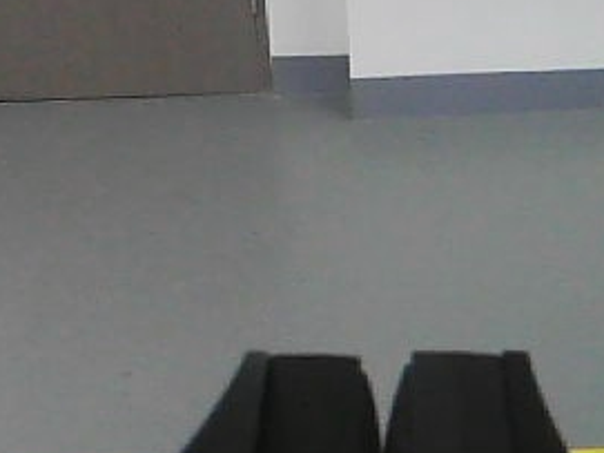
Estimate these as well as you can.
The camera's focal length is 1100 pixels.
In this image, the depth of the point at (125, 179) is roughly 100 in.
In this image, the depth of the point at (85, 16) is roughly 117 in.
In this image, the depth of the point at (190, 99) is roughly 118 in.
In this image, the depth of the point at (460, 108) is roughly 108 in.
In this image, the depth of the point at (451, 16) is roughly 104 in.
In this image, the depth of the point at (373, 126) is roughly 107 in.
